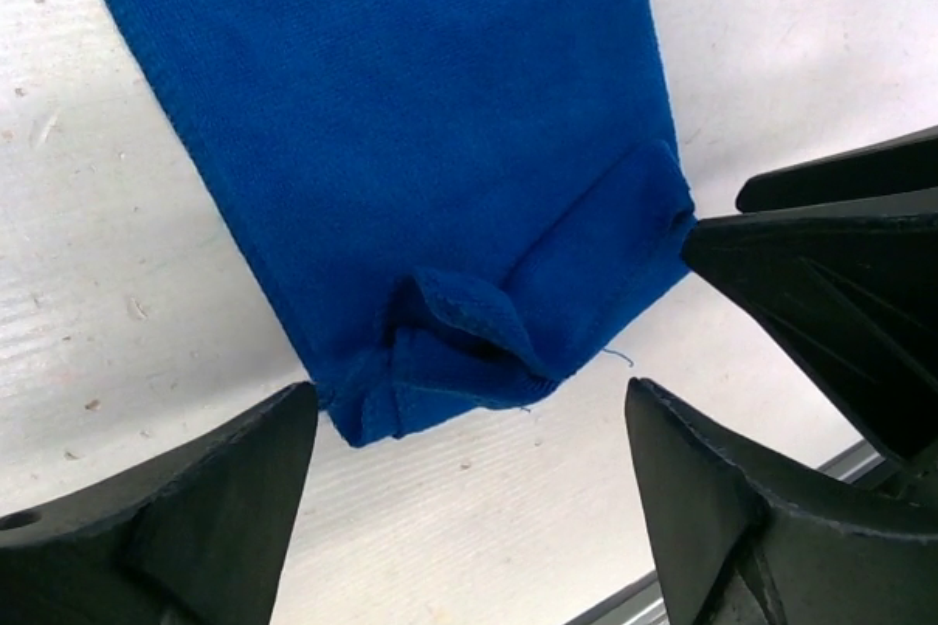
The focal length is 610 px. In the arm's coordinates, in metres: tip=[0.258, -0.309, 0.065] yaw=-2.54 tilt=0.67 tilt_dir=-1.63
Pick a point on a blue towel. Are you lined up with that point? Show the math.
Blue towel: at (414, 103)
Where the gripper would land if it went straight down: (413, 328)
Offset right in the picture: about 0.006 m
Offset up in the picture: about 0.066 m
Picture right, in the arm's axes = (cos(yaw), sin(yaw)) = (cos(-2.54), sin(-2.54)) = (-0.824, -0.566)
Picture up, in the arm's axes = (-sin(yaw), cos(yaw)) = (0.566, -0.824)
Move = offset right * picture right + offset up * picture up = 0.006 * (-0.824, -0.566) + 0.066 * (0.566, -0.824) = (0.032, -0.058) m
Goal = tip + move = (0.258, -0.309) + (0.032, -0.058) = (0.290, -0.367) m
Distance to move = sqrt(0.032^2 + (-0.058)^2) = 0.066 m
Lined up (within 0.02 m)? 0.066 >= 0.02, so no
